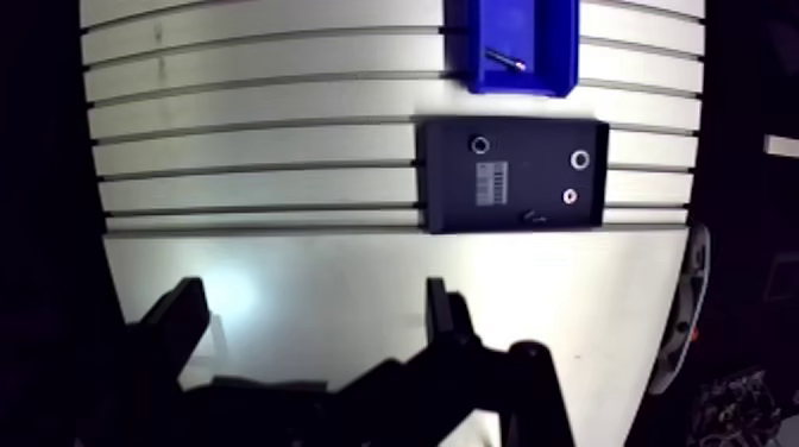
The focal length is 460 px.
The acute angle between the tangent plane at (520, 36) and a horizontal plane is 1°.
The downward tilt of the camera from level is 72°.
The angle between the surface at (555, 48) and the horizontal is 81°.
